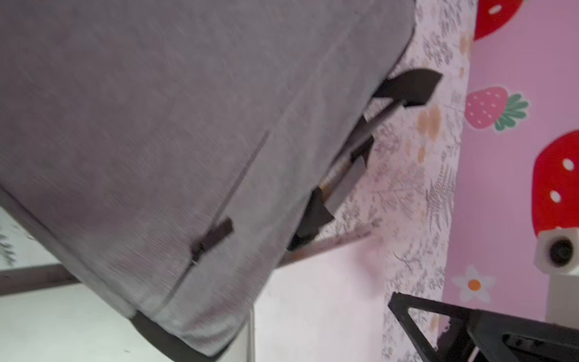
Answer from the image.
Operator: is the laptop bag near (113,77) further away than 8 centimetres from cam
1. Yes
2. No
Robot: 1
Operator: Find the depth of the surface at (36,275).
1. 46.7 centimetres
2. 7.1 centimetres
3. 13.3 centimetres
4. 24.9 centimetres
Robot: 3
Operator: What distance is the surface at (400,217) from the camera at?
1. 23.0 centimetres
2. 45.3 centimetres
Robot: 2
Operator: closest to cam between the surface at (16,35) and the surface at (322,174)?
1. the surface at (16,35)
2. the surface at (322,174)
Robot: 1
Operator: Check whether the surface at (78,65) lies at a greater depth than the surface at (541,331).
1. Yes
2. No
Robot: 2
Operator: Estimate the distance between the camera and the surface at (211,105).
1. 17.2 centimetres
2. 4.0 centimetres
3. 35.7 centimetres
4. 8.3 centimetres
Robot: 1
